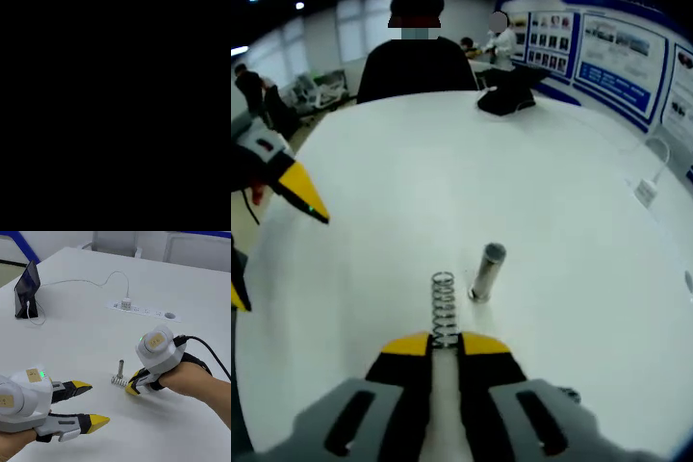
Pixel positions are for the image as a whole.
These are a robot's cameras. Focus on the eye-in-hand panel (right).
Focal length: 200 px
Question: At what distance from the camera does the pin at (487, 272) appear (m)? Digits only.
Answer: 0.105

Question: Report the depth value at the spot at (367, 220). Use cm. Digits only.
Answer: 17.8

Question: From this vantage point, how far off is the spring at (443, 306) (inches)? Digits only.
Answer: 5.3

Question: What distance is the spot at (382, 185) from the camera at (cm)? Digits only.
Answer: 21.1

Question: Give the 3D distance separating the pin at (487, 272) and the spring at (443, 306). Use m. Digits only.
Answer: 0.049

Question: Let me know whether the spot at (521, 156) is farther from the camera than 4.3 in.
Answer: Yep.

